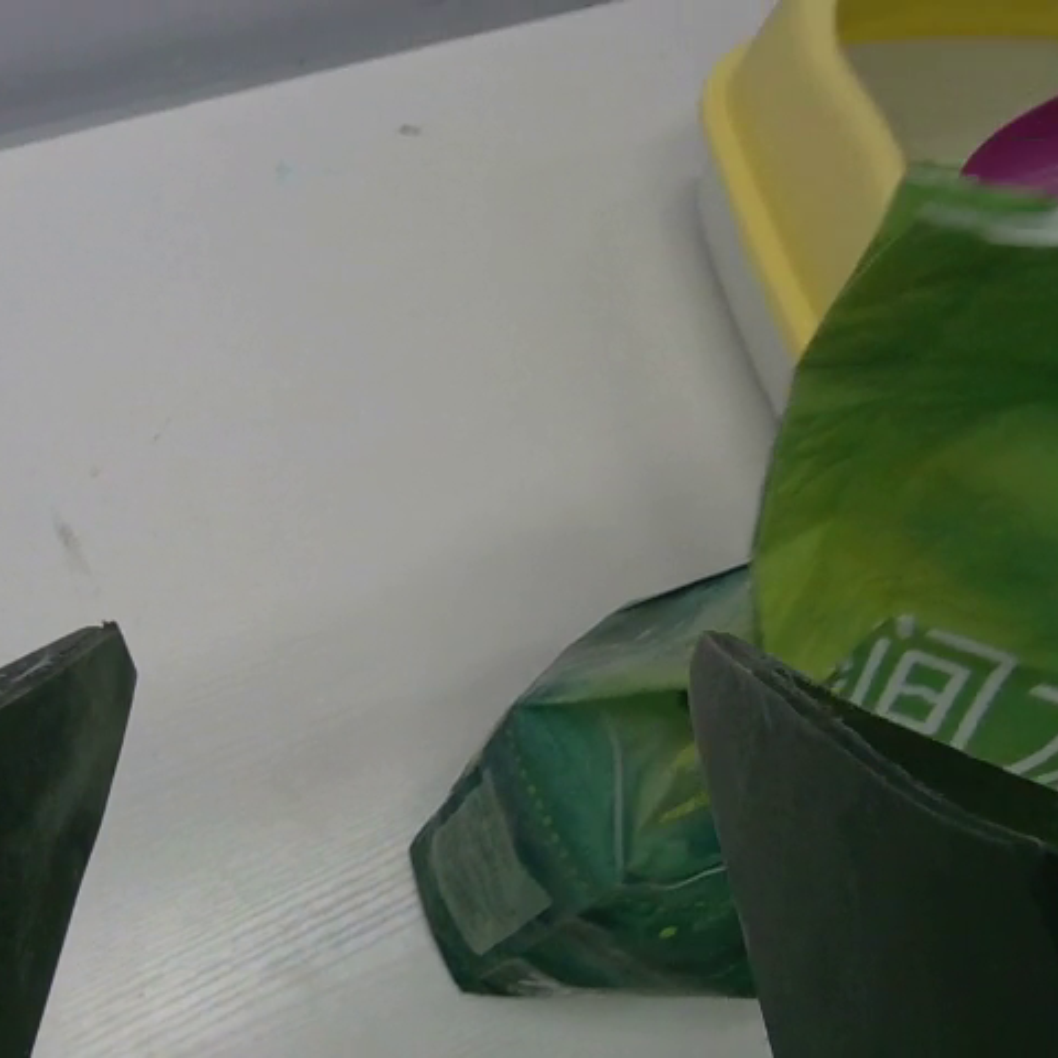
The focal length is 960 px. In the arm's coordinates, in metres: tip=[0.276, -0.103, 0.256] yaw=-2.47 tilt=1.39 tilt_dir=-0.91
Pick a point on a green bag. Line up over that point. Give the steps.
Green bag: at (1050, 342)
Spot straight below the gripper: (402, 894)
Error right in the image ≈ 0.118 m
Error up in the image ≈ 0.063 m
Image right, in the arm's axes = (cos(yaw), sin(yaw)) = (cos(-2.47), sin(-2.47)) = (-0.783, -0.622)
Image up, in the arm's axes = (-sin(yaw), cos(yaw)) = (0.622, -0.783)
Move = error right × image right + error up × image up = 0.118 × (-0.783, -0.622) + 0.063 × (0.622, -0.783) = (-0.053, -0.123) m
Goal = tip + move = (0.276, -0.103) + (-0.053, -0.123) = (0.223, -0.226) m
Length of the move = √((-0.053)² + (-0.123)²) = 0.134 m
Lined up already (within 0.02 m)? 0.134 ≥ 0.02, so no
